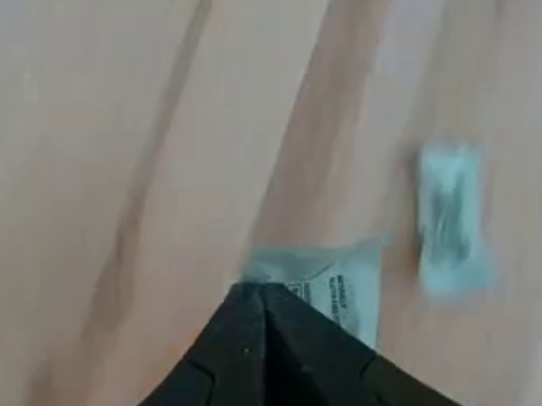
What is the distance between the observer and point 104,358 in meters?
0.189

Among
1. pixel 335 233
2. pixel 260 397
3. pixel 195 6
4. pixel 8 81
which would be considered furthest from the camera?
pixel 335 233

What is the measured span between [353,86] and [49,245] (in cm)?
12.4

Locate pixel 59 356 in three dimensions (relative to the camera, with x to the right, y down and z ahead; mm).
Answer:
(-70, 51, 184)

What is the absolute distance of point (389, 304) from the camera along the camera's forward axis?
0.750 feet

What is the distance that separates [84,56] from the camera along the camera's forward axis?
18.5cm

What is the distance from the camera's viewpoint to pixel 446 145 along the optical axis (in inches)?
9.31

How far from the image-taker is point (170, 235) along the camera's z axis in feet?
0.646

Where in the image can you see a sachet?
(330, 281)

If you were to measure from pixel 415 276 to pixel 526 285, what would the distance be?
5.3cm

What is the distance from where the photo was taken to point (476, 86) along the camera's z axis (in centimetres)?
24.1

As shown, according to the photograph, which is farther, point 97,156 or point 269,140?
point 269,140

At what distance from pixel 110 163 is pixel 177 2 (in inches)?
2.37

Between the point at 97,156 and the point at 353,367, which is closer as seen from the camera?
the point at 353,367

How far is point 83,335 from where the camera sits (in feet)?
0.613

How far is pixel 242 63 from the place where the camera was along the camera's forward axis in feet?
0.672

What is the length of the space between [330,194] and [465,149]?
0.202ft

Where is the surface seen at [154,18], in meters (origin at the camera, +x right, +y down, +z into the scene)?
(-0.040, -0.063, 0.193)
